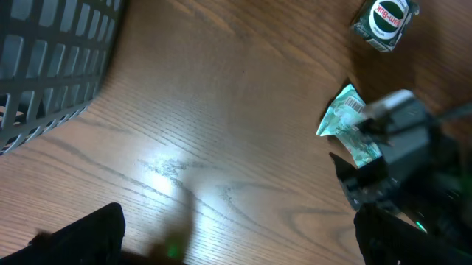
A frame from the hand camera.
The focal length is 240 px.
the small teal packet distance (gripper tips) = 31cm.
